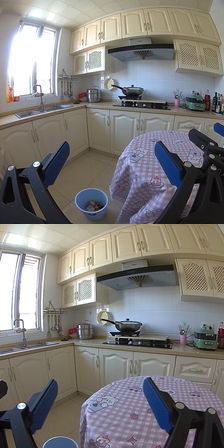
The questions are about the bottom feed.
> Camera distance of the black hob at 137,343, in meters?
Approximately 1.27 metres.
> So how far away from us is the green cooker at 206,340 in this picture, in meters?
0.90 metres from the camera.
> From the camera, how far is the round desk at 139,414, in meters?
Roughly 0.35 metres from the viewpoint.
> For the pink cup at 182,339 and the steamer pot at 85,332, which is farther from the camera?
the steamer pot
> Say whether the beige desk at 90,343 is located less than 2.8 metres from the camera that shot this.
Yep.
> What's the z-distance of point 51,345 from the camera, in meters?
Depth: 1.27 metres.
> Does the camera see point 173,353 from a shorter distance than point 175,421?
Nope.
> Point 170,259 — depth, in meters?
It's about 1.12 metres away.
